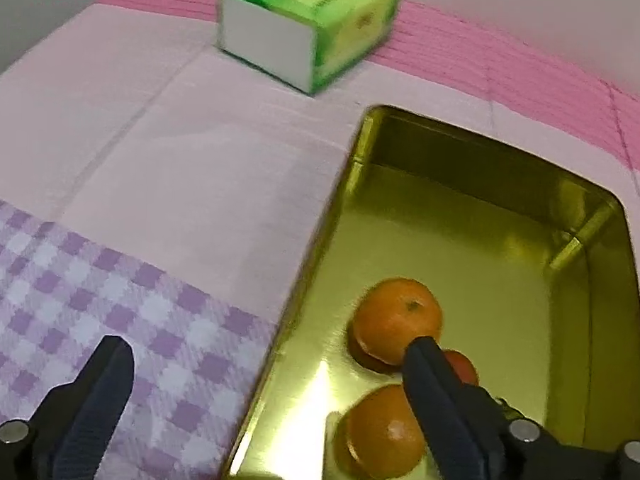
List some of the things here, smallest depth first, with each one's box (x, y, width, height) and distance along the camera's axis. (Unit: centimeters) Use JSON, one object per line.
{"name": "orange fruit", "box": [443, 350, 36, 36], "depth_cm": 16.9}
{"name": "orange fruit", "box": [349, 278, 93, 89], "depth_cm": 18.0}

